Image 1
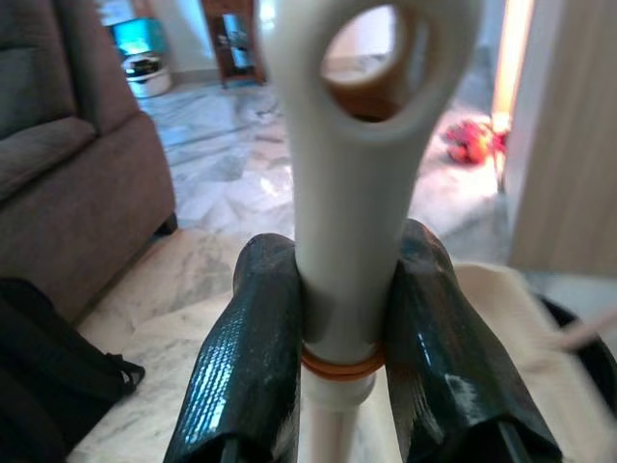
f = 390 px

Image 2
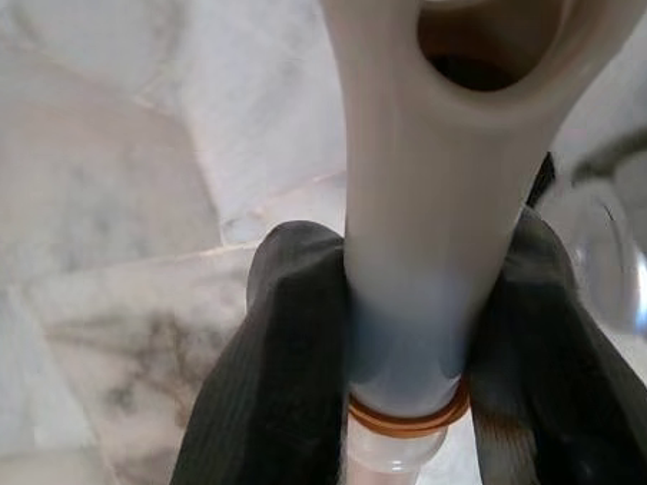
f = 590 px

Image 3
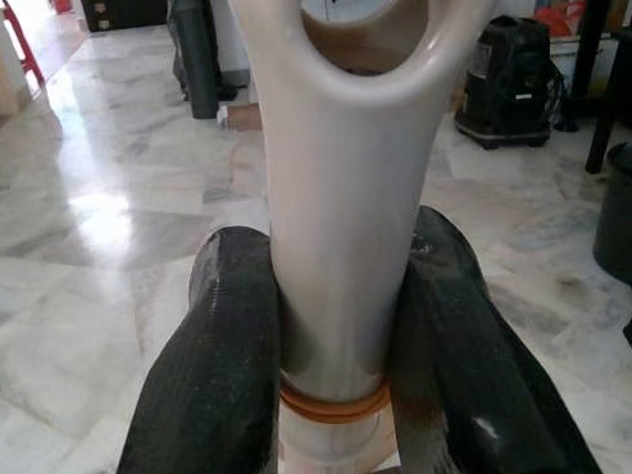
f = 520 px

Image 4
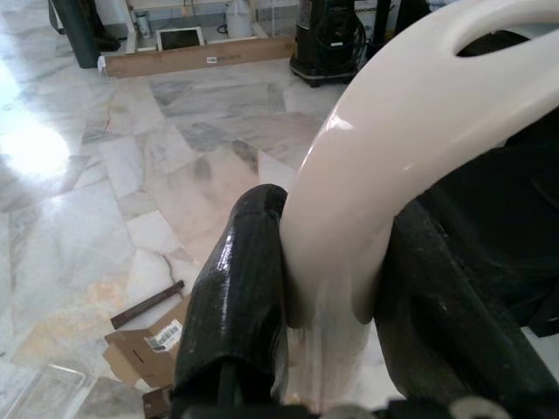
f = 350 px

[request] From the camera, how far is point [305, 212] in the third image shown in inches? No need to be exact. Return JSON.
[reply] {"value_in": 3}
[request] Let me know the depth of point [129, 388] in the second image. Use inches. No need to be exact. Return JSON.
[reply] {"value_in": 29}
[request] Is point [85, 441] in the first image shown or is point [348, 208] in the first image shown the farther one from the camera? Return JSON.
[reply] {"value": "point [85, 441] in the first image shown"}
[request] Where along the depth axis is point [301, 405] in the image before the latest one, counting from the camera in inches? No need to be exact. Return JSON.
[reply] {"value_in": 4}
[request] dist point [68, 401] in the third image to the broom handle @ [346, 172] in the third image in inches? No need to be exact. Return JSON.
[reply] {"value_in": 46}
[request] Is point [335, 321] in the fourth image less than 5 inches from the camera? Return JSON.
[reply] {"value": true}
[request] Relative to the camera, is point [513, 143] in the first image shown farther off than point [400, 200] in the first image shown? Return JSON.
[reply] {"value": true}
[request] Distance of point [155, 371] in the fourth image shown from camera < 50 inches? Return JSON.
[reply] {"value": true}
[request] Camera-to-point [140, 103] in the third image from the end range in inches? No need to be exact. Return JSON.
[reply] {"value_in": 27}
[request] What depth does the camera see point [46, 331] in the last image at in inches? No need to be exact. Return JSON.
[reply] {"value_in": 33}
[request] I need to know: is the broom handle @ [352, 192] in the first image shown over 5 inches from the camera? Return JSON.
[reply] {"value": false}
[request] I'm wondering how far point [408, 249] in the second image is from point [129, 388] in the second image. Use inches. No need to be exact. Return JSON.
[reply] {"value_in": 29}
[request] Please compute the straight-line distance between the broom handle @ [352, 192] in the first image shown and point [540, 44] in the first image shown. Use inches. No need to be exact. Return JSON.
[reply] {"value_in": 39}
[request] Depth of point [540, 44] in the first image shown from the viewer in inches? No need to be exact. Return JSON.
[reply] {"value_in": 33}
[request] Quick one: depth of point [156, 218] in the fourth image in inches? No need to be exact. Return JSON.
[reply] {"value_in": 43}
